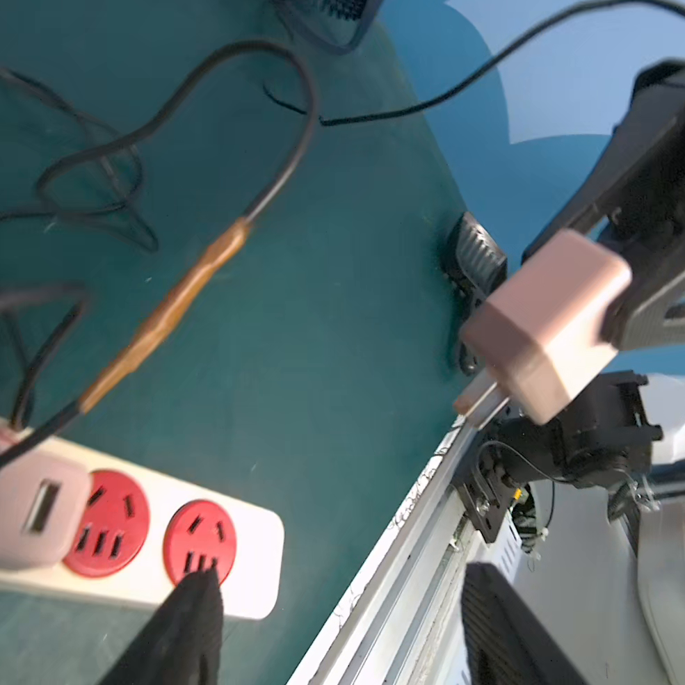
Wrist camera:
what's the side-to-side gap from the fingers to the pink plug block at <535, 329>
Right 5.0 cm.
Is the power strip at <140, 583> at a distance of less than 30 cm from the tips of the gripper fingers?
Yes.
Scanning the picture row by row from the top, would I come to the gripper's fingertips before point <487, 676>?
Yes.
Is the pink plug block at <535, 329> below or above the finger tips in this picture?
Above.
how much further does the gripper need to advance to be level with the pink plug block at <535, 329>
Around 4.3 cm.
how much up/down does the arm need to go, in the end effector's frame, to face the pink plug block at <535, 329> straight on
Up 2.7 cm.
